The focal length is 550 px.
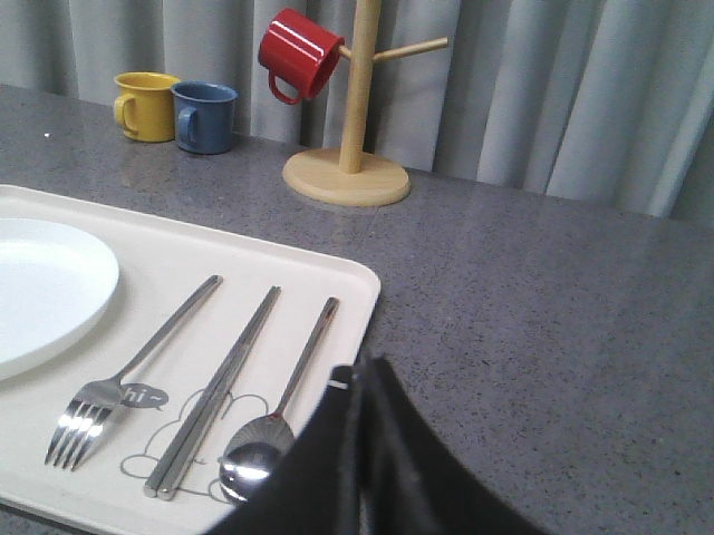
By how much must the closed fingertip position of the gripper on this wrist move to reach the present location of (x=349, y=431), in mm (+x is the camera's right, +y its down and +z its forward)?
(-4, -5, -31)

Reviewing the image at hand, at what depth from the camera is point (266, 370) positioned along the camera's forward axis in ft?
1.150

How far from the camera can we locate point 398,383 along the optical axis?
10.3 centimetres

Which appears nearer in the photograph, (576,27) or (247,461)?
(247,461)

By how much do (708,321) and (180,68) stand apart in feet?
2.158

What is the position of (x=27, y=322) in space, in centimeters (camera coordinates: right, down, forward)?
(-20.8, 4.3, 35.4)

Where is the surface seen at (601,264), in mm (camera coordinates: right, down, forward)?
(240, 10, 535)

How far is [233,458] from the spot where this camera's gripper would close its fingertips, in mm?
193

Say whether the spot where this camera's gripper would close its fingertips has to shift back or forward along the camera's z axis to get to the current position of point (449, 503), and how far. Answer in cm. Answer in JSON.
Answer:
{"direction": "back", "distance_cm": 5.0}

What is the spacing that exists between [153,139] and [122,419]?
44.6 cm

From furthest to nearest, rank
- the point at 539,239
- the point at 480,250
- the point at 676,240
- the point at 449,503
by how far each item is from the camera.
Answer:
the point at 676,240
the point at 539,239
the point at 480,250
the point at 449,503

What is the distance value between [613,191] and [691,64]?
157 mm

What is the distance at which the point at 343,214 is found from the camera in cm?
56.0

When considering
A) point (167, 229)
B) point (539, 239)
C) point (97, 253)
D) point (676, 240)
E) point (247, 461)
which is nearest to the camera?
point (247, 461)

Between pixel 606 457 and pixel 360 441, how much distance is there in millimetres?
293

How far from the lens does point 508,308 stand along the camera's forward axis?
0.449 m

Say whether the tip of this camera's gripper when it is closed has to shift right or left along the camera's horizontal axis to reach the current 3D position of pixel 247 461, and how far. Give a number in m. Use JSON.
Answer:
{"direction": "left", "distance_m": 0.057}

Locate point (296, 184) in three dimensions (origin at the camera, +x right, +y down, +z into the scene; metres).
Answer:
(-0.062, -0.076, 0.597)

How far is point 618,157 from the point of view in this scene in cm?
64.9

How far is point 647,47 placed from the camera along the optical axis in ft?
1.930

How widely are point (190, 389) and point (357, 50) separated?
0.385m

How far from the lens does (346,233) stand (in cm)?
52.5

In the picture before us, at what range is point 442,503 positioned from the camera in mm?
66

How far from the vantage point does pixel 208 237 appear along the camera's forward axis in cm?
47.1

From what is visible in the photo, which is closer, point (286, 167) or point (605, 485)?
point (605, 485)

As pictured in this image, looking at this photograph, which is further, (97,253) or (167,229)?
(167,229)

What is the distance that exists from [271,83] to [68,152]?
23.6 cm
